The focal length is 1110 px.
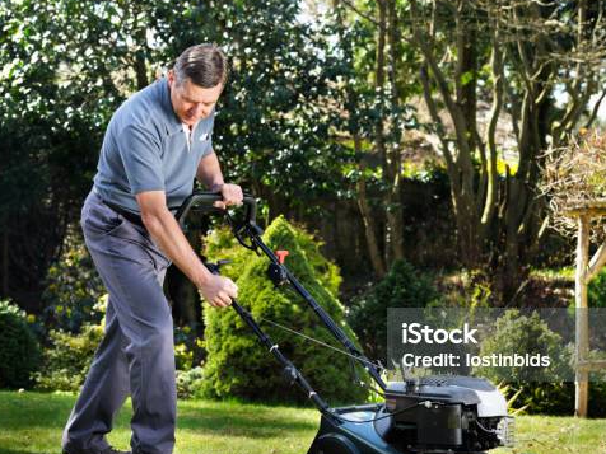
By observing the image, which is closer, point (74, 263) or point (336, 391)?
point (336, 391)

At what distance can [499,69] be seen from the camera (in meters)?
15.8

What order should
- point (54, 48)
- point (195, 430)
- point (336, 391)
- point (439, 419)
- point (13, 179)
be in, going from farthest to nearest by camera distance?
point (13, 179), point (54, 48), point (336, 391), point (195, 430), point (439, 419)

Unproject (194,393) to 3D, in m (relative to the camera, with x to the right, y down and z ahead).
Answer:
(-0.99, 1.52, 10.13)

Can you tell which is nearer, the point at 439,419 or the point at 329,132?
the point at 439,419

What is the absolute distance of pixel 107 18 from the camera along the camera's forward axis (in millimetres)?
12066

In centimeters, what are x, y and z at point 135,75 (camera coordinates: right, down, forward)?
(-201, -182, 1340)

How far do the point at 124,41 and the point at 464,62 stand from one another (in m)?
6.81

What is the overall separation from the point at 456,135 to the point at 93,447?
37.8 feet

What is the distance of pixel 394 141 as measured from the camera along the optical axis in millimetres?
12892

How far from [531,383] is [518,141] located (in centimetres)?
814

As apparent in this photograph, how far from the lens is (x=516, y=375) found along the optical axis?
9152 mm

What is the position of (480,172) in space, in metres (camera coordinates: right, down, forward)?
(2.91, -0.90, 18.19)

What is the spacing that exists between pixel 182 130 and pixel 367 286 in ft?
40.7

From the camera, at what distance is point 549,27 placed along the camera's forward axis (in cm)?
1539

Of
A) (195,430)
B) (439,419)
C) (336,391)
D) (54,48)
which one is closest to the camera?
(439,419)

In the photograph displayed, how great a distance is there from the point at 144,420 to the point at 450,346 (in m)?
5.32

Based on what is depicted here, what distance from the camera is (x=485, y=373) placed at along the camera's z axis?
909 cm

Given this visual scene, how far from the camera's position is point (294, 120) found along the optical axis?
494 inches

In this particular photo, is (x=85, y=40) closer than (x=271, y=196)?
Yes

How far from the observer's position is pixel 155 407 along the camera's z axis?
5060 millimetres

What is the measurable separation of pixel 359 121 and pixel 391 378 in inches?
165

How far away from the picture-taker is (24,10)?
40.4ft
